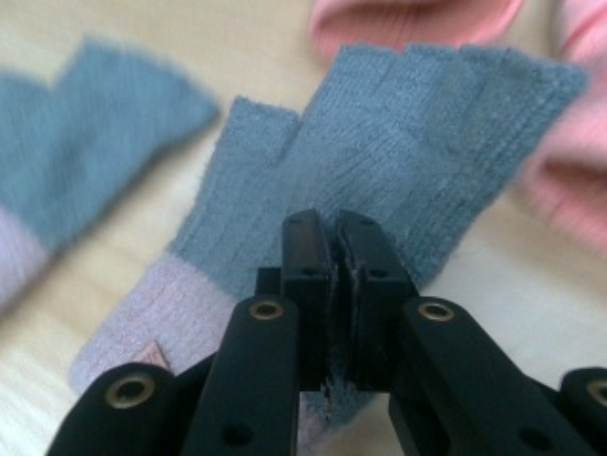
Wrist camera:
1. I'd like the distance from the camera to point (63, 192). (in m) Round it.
0.17
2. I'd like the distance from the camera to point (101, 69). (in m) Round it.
0.21
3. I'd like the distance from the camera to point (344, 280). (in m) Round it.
0.09
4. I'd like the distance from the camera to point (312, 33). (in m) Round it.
0.20
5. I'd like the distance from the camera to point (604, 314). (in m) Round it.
0.16
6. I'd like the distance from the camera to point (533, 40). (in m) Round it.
0.23
